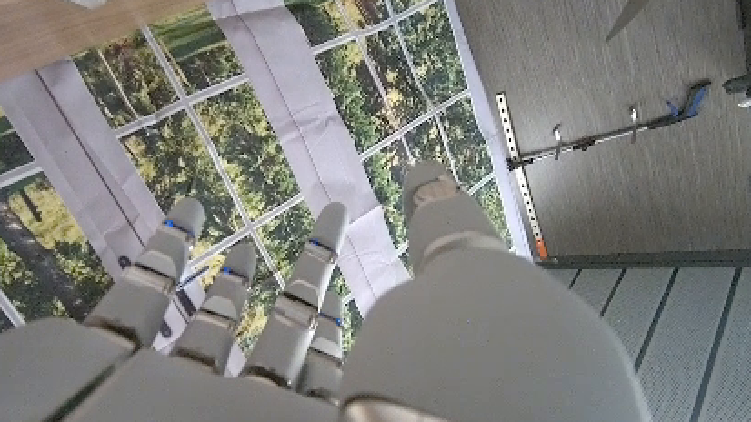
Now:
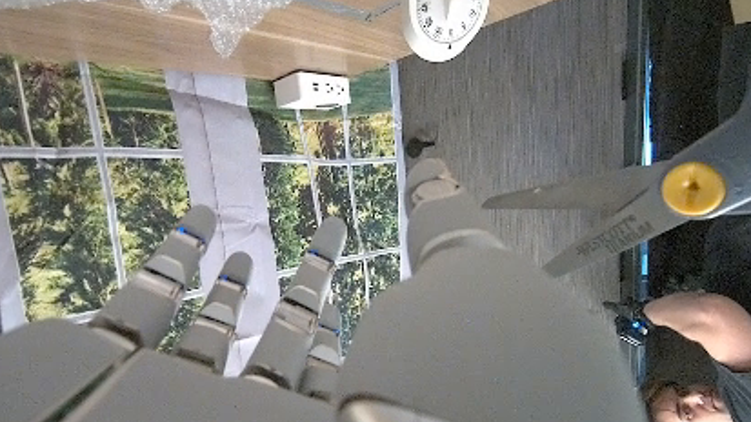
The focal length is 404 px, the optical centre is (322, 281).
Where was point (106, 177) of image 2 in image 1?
[198, 123]
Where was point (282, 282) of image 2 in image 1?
[365, 165]
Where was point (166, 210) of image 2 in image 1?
[251, 133]
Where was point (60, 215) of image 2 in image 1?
[178, 168]
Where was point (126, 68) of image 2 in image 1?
[176, 16]
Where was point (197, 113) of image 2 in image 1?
[245, 32]
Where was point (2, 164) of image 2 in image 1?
[124, 142]
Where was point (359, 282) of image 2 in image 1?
[436, 140]
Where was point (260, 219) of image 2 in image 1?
[330, 111]
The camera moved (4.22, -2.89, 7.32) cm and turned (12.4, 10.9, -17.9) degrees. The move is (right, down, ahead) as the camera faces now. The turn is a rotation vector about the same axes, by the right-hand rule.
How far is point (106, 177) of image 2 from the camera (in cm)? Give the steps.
Match in image 1: (198, 123)
Lens distortion: small, but non-square pixels can throw off triangulation
Depth by eye ≈ 54.6 cm
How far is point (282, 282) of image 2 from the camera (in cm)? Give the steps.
Match in image 1: (365, 165)
Lens distortion: small, but non-square pixels can throw off triangulation
Depth by eye ≈ 75.7 cm
